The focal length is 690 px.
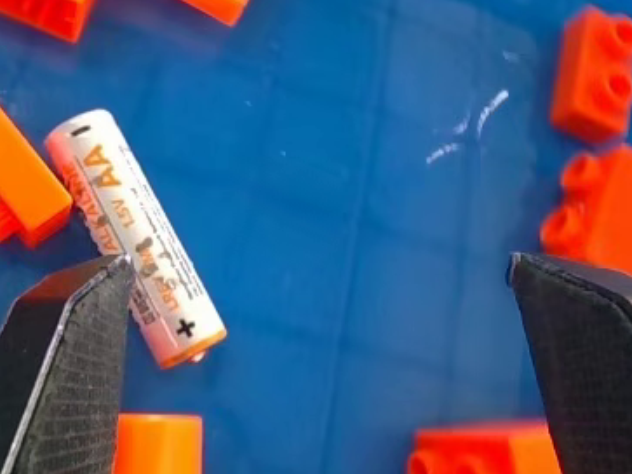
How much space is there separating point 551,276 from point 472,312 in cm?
7.3

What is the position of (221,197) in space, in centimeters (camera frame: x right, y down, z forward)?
(-2.0, -0.8, 14.8)

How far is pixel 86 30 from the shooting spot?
0.142 metres

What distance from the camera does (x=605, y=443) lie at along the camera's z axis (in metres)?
0.081

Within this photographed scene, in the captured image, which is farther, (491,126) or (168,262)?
(491,126)

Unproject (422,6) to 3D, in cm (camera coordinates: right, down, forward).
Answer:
(2.7, -5.9, 18.0)

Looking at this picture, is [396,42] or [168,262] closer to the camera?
[168,262]

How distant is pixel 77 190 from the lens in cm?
12.6

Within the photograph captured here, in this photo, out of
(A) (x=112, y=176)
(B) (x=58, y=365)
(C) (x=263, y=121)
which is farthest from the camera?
(C) (x=263, y=121)

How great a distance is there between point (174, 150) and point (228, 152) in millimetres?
12

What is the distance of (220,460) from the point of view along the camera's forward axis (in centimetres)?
13.2

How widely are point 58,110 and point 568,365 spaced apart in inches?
4.14

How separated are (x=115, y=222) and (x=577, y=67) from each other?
128 mm

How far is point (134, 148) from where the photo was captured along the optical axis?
14.2 cm

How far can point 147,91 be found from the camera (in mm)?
146

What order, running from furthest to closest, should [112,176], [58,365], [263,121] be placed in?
[263,121]
[112,176]
[58,365]

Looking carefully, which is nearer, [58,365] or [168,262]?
[58,365]

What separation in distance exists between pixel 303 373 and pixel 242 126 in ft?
0.182

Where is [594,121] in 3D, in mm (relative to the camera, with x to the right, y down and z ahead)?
(70, -29, 185)

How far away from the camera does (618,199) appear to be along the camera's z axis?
169 mm

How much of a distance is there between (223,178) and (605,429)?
3.62 inches

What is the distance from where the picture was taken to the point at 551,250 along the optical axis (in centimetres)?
17.4

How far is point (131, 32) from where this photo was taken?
14.6 centimetres
